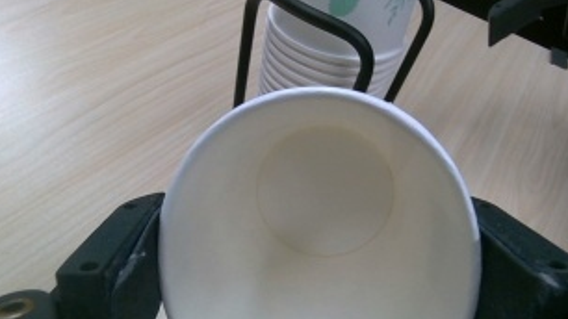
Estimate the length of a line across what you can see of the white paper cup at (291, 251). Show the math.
True size ~ 6.4 cm
Opposite edges: (160, 251), (477, 251)
Size in pixels = 477 - 160 = 317 px
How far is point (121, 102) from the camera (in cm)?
30.1
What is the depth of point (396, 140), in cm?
8.7
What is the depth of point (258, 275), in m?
0.107
